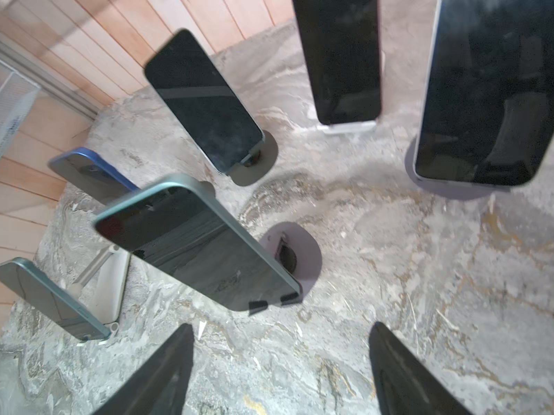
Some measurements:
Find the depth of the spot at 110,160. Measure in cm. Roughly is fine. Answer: 55 cm
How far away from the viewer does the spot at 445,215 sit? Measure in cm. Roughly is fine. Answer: 20 cm
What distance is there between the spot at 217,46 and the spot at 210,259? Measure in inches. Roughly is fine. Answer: 20 in
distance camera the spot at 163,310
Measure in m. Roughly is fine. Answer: 0.32 m
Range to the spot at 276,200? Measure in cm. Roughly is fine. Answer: 29 cm
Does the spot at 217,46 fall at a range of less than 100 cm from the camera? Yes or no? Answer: Yes
